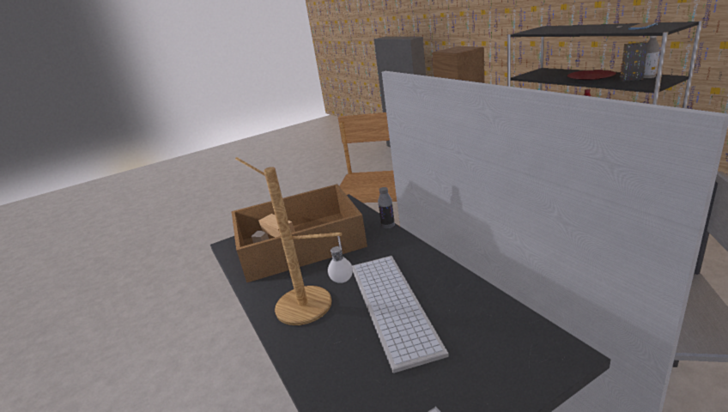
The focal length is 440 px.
<question>Which has the lower depth value, point (387, 299) or the bottle located at (385, 209)?</question>
<answer>It's point (387, 299).</answer>
<question>Estimate the distance from the camera to point (272, 353).</question>
<answer>1.06 m or so.</answer>
<question>does the camera sit more than 0.74 m from point (306, 308)
Yes or no?</question>
<answer>yes</answer>
<question>Depth reading at the keyboard located at (397, 316)?</question>
<answer>Approximately 1.09 m.</answer>
<question>Depth estimate for the bulb located at (339, 267), please.</question>
<answer>1.02 m or so.</answer>
<question>How far does point (700, 372) lie from the point of view of this shot?</question>
<answer>Roughly 1.74 m.</answer>
